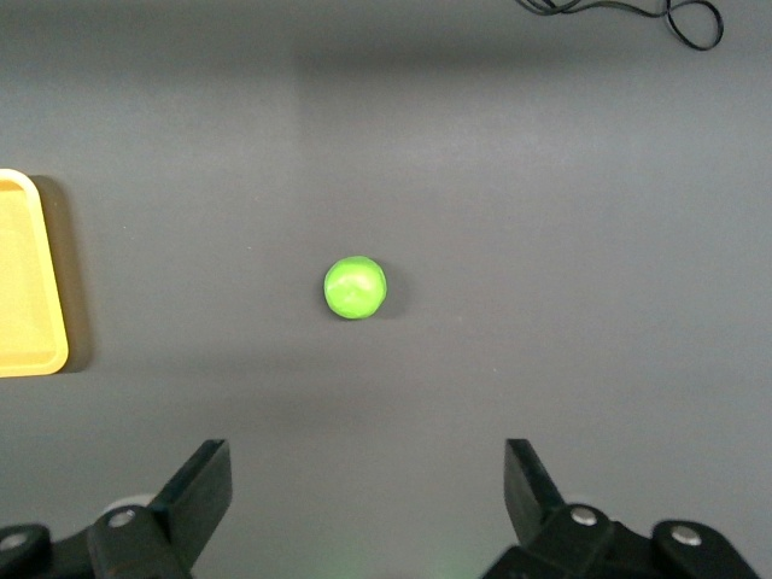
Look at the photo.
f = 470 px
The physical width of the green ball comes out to 3 inches.
